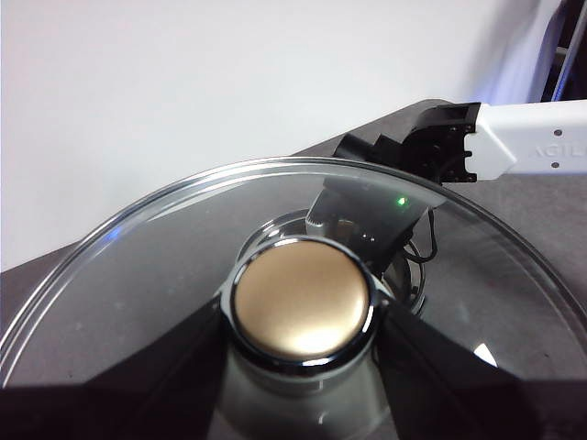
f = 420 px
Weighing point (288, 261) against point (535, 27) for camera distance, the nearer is point (288, 261).
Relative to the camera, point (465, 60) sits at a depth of 117.5 cm.
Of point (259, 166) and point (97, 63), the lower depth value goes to point (259, 166).
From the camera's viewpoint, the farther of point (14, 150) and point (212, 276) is point (14, 150).
